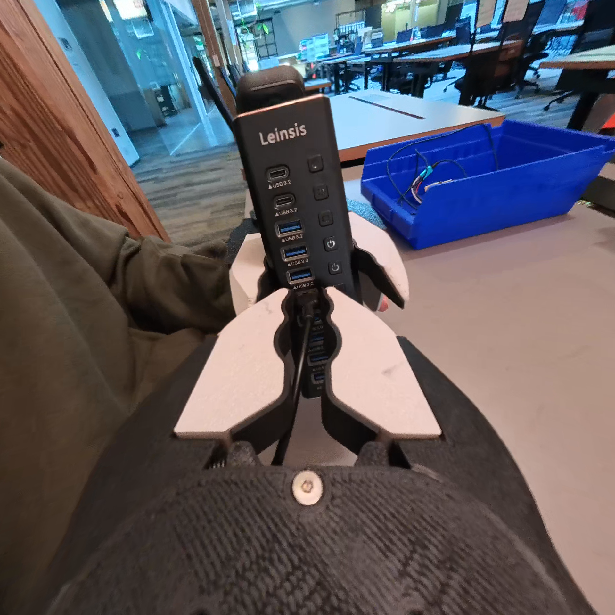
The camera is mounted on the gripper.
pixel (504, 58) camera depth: 2535 millimetres
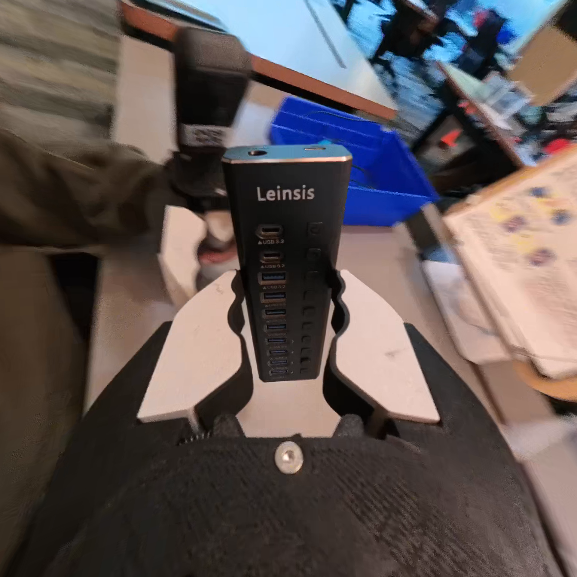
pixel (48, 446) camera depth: 203 millimetres
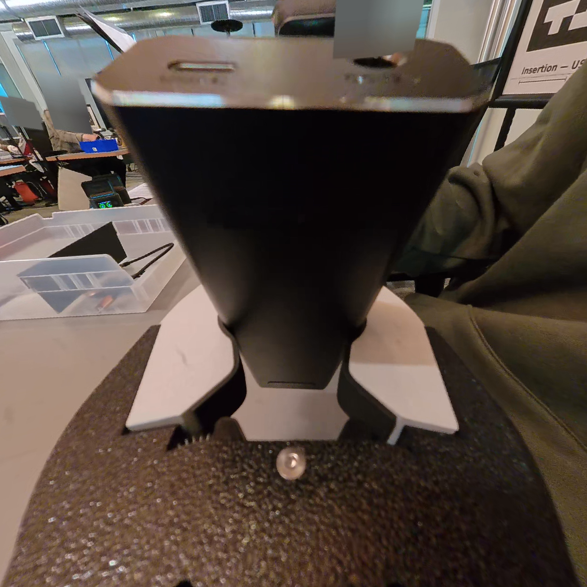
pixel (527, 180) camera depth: 257 millimetres
